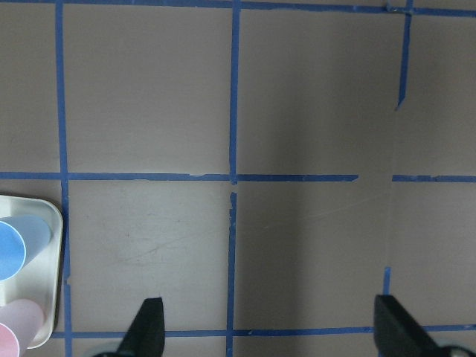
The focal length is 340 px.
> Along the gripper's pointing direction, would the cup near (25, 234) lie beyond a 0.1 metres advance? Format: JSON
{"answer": true}
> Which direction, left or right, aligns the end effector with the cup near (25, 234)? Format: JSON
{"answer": "left"}
